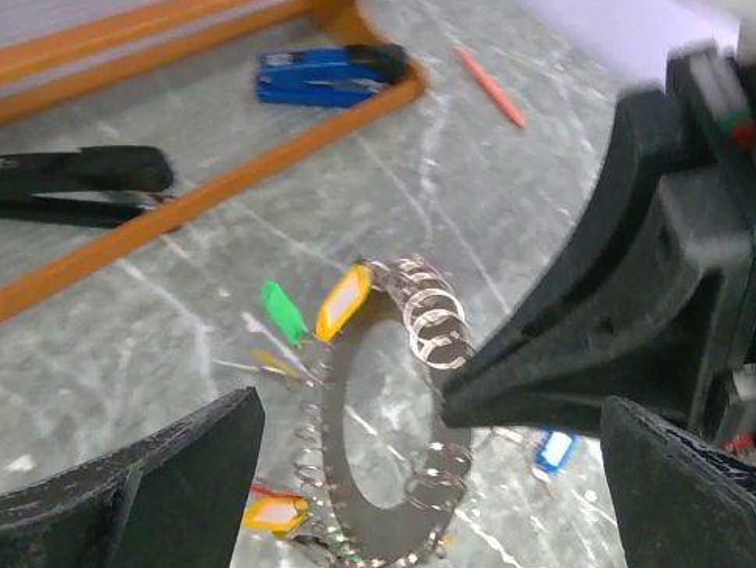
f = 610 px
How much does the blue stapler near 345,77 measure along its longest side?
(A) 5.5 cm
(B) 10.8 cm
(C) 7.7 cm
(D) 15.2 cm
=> (D) 15.2 cm
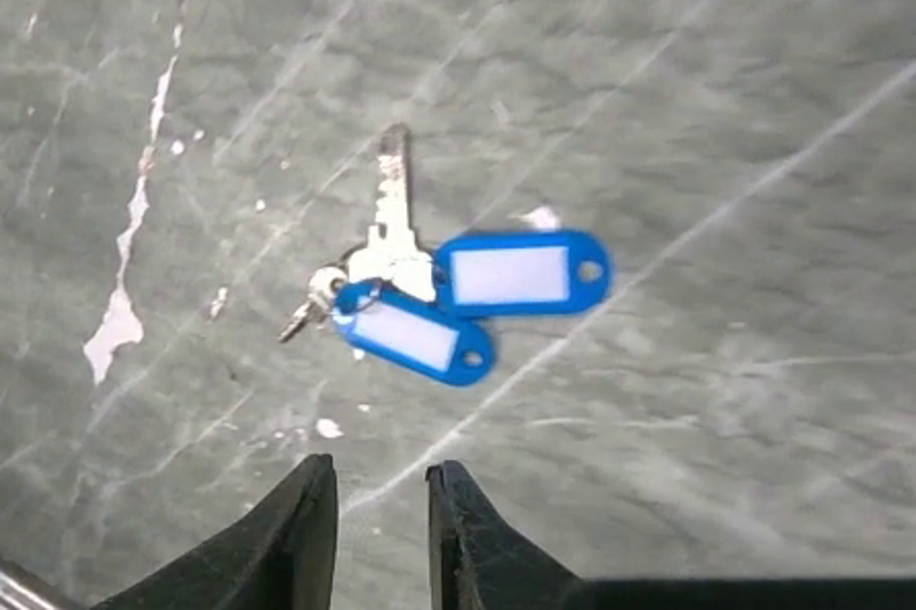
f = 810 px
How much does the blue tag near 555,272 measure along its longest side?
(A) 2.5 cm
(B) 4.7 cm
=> (B) 4.7 cm
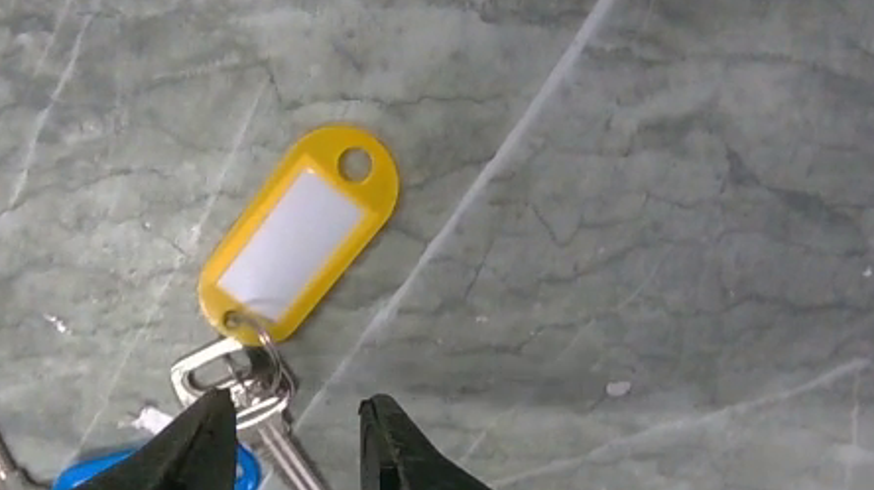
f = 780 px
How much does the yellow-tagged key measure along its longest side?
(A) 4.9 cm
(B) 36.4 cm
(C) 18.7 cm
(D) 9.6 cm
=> (A) 4.9 cm
